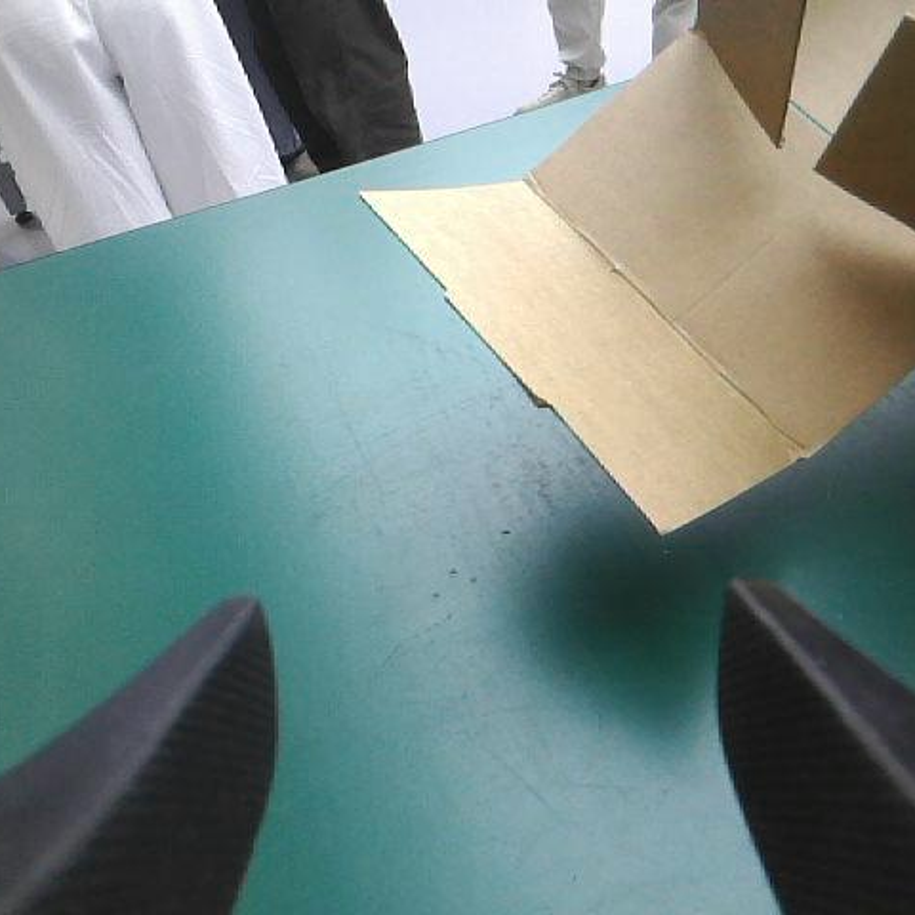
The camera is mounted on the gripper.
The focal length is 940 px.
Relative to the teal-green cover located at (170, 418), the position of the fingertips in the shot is lower.
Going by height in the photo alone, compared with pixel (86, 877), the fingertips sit higher.
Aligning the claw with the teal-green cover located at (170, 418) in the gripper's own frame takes 17 centimeters to the left and 11 centimeters down.
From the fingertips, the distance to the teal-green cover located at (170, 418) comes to 43 centimeters.
